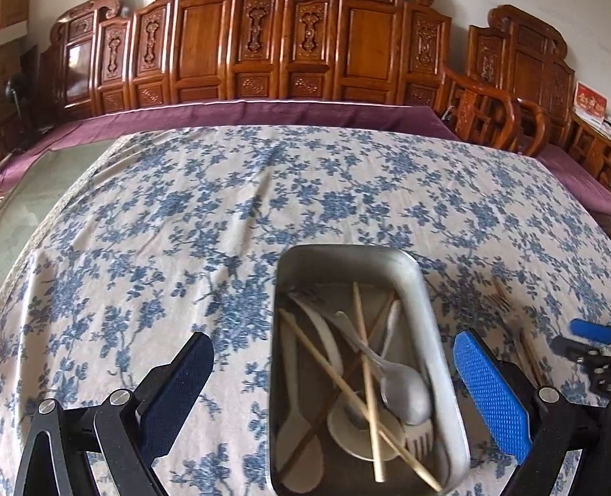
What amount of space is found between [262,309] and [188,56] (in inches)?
48.65

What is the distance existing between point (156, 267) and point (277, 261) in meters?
0.159

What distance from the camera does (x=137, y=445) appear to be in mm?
57

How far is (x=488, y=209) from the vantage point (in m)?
0.414

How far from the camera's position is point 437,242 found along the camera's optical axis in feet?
1.153

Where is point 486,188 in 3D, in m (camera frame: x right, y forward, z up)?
(0.321, 0.460, 0.108)

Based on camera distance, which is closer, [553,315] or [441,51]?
[553,315]

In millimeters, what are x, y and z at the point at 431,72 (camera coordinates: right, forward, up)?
(518, 1035, 749)

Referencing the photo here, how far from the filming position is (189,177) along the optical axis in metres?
0.443

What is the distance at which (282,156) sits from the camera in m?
0.493

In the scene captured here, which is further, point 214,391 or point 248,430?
point 214,391

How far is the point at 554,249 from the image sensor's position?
13.80 inches

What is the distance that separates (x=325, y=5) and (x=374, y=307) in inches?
47.96

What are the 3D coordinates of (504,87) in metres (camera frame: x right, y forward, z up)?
(0.901, 1.021, 0.757)

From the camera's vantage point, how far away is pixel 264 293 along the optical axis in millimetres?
290

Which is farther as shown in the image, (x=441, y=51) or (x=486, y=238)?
(x=441, y=51)

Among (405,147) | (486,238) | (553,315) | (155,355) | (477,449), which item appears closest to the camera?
(477,449)

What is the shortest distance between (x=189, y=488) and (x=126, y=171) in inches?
19.63

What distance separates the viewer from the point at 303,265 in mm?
273

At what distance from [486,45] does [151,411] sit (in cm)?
155.0

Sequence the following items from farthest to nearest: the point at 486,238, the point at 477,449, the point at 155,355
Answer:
the point at 486,238
the point at 155,355
the point at 477,449

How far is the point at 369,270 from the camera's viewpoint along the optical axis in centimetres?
28.1

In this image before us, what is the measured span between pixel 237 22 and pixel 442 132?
92.7cm
